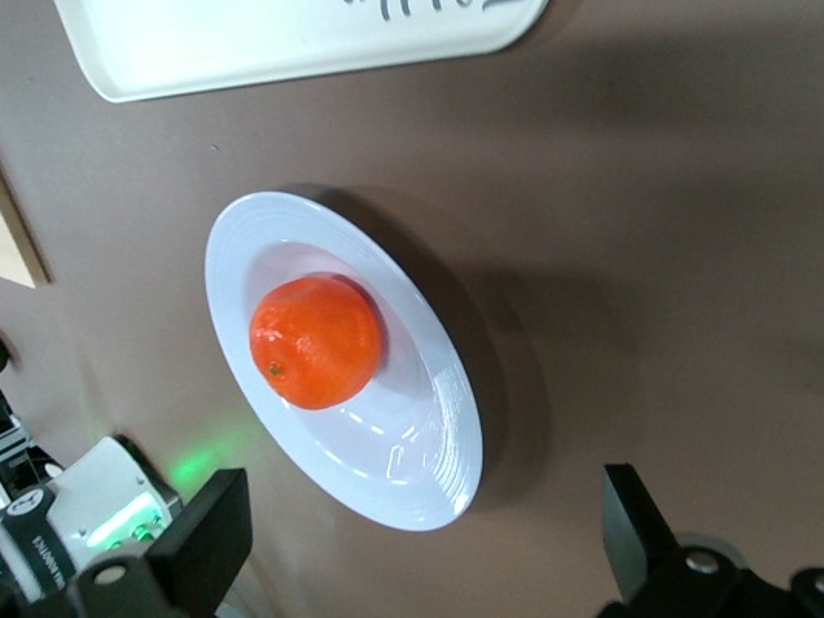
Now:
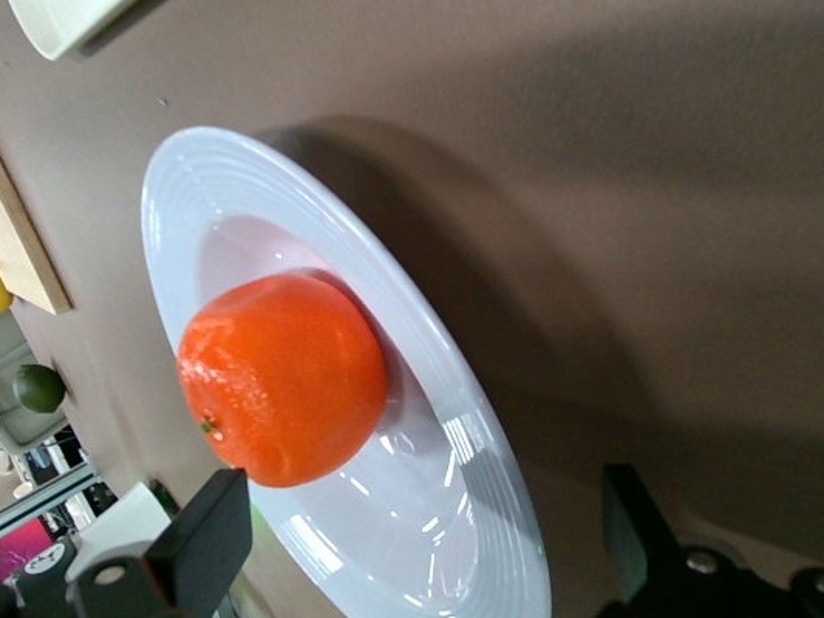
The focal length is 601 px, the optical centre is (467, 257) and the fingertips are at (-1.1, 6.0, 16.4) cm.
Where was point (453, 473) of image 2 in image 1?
[426, 397]
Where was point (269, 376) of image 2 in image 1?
[321, 340]
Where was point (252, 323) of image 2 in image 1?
[308, 309]
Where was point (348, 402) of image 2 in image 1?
[364, 355]
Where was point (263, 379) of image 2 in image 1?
[317, 342]
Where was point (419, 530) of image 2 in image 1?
[399, 437]
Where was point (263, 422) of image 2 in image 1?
[317, 367]
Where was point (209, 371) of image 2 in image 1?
[282, 337]
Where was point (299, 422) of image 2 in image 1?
[334, 368]
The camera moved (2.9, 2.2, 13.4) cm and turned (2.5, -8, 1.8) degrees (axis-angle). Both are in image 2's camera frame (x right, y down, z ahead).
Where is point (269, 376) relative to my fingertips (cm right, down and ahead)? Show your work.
In image 1: (321, 340)
Lens distortion: small
With the camera's turn undone = (321, 340) rotated by (-2.5, 8, -1.8) degrees = (410, 368)
Shift in x = 410 - 269 = 141 px
Pixels from centre = 410 - 467 = -57 px
Depth = (focal length × move right - pixels from centre × move ahead) / shift = (601 × 2.9 - (-57) × 13.4) / 141 = (1742.9 - (-763.8)) / 141 = 2506.7 / 141 = 17.8 cm
Right of the camera = (x - centre x) × depth / focal length = (269 - 467) × 17.8 / 601 = -5.9 cm
Down from the camera = (y - centre y) × depth / focal length = (376 - 257) × 17.8 / 601 = 3.5 cm
From the fingertips = (right, down, depth) - fingertips = (-5.9, 3.5, 17.8) - (-1.1, 6.0, 16.4) = (-4.8, -2.5, 1.4) cm
Between the fingers? no
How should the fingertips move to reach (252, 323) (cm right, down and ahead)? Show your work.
In image 1: (308, 309)
Lens distortion: small
With the camera's turn undone = (308, 309) rotated by (-2.5, 8, -1.8) degrees = (397, 337)
Shift in x = 397 - 252 = 145 px
Pixels from centre = 397 - 467 = -70 px
Depth = (focal length × move right - pixels from centre × move ahead) / shift = (601 × 2.9 - (-70) × 13.4) / 145 = (1742.9 - (-938)) / 145 = 2680.9 / 145 = 18.5 cm
Right of the camera = (x - centre x) × depth / focal length = (252 - 467) × 18.5 / 601 = -6.6 cm
Down from the camera = (y - centre y) × depth / focal length = (323 - 257) × 18.5 / 601 = 2.0 cm
From the fingertips = (right, down, depth) - fingertips = (-6.6, 2.0, 18.5) - (-1.1, 6.0, 16.4) = (-5.5, -4.0, 2.1) cm
Between the fingers? no
